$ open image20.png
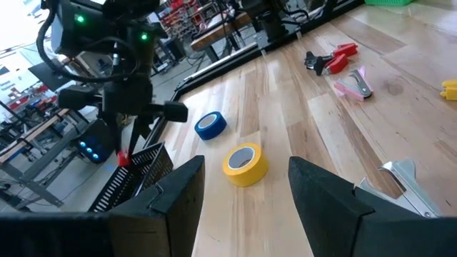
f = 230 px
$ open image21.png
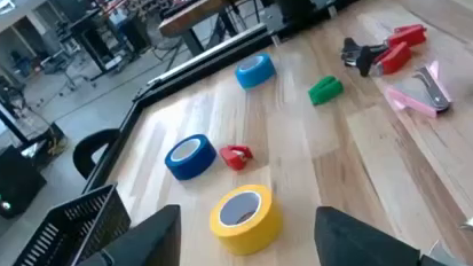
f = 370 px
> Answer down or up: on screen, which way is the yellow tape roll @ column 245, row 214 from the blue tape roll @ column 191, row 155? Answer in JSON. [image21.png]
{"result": "down"}
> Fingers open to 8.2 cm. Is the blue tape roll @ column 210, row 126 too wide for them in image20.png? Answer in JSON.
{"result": false}
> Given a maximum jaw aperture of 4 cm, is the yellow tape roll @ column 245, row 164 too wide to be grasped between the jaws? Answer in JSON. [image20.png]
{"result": true}
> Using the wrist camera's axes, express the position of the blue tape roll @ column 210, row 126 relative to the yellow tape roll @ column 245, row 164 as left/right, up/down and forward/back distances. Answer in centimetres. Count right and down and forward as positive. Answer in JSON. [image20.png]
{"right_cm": -5.9, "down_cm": -5.5, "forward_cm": 13.0}
